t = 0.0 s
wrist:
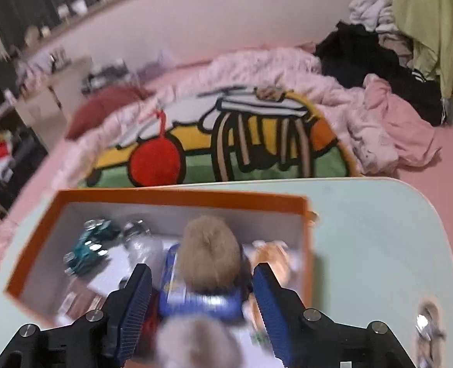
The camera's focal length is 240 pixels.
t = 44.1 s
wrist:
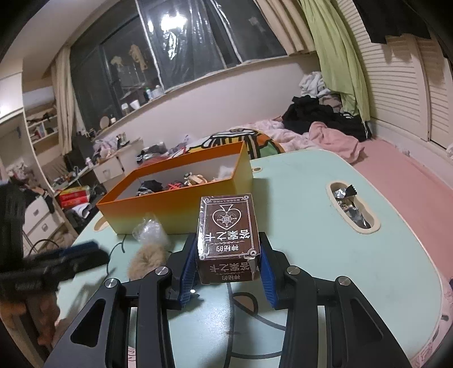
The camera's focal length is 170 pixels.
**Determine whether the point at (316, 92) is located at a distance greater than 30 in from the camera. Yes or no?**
yes

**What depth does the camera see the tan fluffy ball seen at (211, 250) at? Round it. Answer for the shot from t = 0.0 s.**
around 6 in

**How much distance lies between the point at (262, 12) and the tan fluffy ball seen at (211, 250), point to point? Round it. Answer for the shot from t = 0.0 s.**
around 50 in

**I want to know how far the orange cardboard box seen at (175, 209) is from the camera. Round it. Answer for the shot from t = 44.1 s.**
around 8 in

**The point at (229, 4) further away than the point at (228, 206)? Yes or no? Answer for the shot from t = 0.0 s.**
yes

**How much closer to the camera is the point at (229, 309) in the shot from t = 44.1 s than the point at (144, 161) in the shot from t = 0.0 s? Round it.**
7 in

